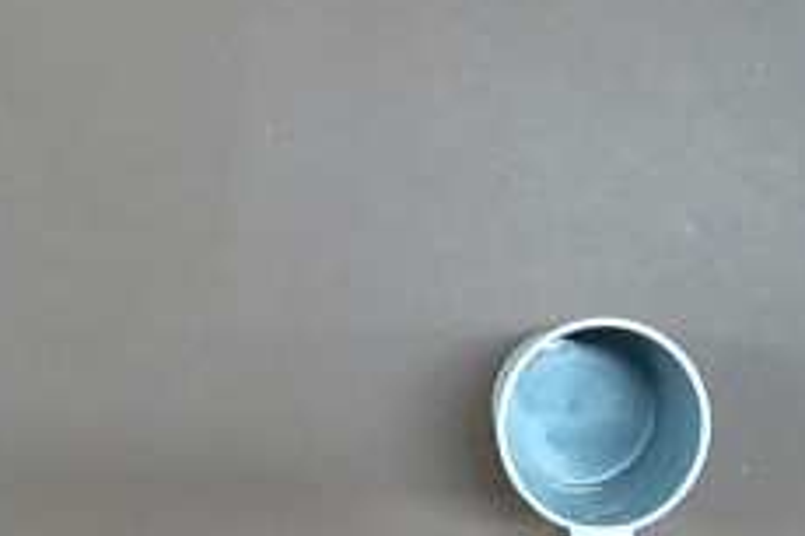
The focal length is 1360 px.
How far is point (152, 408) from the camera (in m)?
0.637
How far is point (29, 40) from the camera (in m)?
0.622
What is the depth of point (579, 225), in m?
0.617
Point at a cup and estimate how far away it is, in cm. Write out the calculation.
Pixel: (603, 418)
Edge pixels: (534, 338), (670, 508)
Apparent span = √((670 - 534)² + (508 - 338)²) = 218 px
Actual span ≈ 10.1 cm
Distance from the camera = focal length × actual span / apparent span = 1360 × 10.1 / 218 = 63.0 cm
